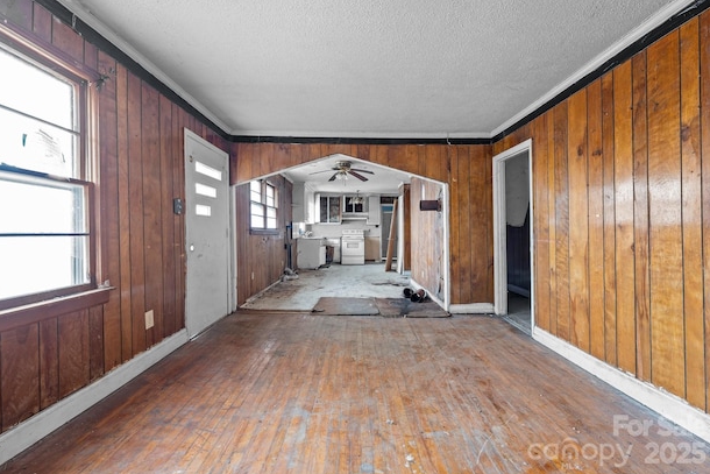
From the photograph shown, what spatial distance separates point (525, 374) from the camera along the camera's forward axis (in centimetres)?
227

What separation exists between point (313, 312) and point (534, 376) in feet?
8.44

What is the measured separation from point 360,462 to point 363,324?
83.7 inches

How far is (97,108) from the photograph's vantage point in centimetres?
192

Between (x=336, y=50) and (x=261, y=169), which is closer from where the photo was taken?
(x=336, y=50)

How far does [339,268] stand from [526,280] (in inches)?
196

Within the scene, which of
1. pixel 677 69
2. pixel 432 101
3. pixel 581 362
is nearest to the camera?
pixel 677 69

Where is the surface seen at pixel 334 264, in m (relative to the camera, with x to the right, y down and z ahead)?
(-0.64, 0.89, 9.59)

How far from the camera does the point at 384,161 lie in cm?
400

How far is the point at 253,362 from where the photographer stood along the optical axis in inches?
99.0

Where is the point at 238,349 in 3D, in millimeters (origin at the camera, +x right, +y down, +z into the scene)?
(-1074, 1039, 2787)

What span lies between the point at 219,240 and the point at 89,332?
5.99 feet

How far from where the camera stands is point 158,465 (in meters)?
1.41

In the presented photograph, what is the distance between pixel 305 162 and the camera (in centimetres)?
397

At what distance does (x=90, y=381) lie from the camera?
1.90 meters

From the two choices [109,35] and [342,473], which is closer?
[342,473]

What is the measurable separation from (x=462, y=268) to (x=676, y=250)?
92.8 inches

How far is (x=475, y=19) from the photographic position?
1775 millimetres

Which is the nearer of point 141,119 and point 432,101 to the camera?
point 141,119

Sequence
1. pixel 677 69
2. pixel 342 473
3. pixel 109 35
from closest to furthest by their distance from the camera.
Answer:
pixel 342 473, pixel 677 69, pixel 109 35

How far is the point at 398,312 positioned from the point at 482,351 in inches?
54.6

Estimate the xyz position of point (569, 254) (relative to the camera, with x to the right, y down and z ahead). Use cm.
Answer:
(185, 15, 254)

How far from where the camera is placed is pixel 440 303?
430 centimetres
